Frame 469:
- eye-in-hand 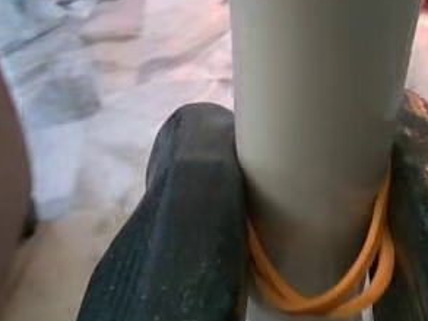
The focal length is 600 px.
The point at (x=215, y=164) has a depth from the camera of 7.3 centimetres.
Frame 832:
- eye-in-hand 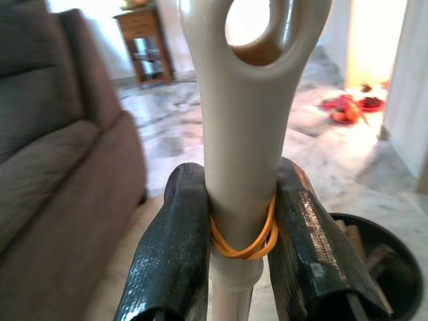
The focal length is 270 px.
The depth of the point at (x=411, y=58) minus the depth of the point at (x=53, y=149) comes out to 25.8 centimetres.
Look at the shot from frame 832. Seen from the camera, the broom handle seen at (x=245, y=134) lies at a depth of 6.2 centimetres.
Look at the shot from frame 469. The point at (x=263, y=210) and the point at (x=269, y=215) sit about 0.1 centimetres from each other.
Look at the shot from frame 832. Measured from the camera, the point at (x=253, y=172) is 6.6 centimetres away.
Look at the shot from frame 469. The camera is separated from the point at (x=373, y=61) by 6.2 centimetres.
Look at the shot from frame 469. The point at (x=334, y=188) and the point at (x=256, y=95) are 1.5 centimetres apart.
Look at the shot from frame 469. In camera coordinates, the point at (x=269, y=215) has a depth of 7.7 centimetres.
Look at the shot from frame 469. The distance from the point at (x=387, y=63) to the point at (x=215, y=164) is 2.4 centimetres.
